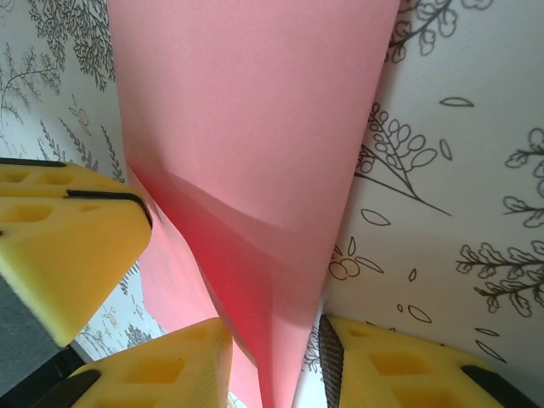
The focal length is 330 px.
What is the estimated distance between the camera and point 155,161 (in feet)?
0.38

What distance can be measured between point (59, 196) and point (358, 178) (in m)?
0.09

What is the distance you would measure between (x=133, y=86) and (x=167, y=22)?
1.16 inches

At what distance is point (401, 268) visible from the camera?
0.235ft

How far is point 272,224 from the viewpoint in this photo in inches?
3.48

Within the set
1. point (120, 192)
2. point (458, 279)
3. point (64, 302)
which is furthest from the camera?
point (120, 192)

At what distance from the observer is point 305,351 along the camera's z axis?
0.339ft

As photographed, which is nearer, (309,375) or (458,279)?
(458,279)

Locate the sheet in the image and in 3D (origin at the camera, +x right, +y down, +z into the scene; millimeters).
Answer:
[254,127], at (-5, -18, 81)

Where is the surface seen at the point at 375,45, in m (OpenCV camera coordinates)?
(0.018, -0.028, 0.058)

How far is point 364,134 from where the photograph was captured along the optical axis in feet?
0.22

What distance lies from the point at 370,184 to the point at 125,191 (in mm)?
78

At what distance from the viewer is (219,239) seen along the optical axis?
0.345 ft

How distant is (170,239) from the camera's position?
129 millimetres

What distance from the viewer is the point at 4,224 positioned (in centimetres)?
8.0

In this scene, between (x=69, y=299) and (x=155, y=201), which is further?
(x=155, y=201)

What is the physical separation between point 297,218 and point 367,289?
0.078ft

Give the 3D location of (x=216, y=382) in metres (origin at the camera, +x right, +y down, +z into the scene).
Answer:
(-0.013, 0.038, 0.071)
